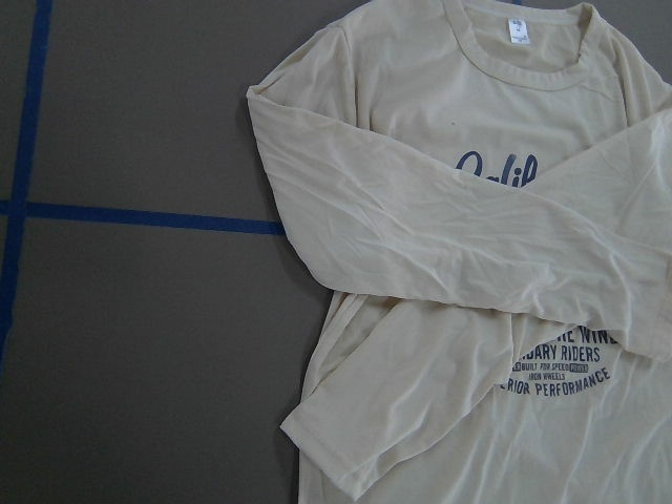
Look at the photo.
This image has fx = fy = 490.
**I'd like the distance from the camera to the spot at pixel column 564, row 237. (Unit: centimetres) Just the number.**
43.8

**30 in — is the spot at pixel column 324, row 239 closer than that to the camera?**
yes

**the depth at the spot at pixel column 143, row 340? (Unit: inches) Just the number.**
12.7

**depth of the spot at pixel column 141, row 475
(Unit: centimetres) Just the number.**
31.1

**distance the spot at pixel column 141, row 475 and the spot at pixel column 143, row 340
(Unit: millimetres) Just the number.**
85

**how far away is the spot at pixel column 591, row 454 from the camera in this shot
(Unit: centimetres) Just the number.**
41.3

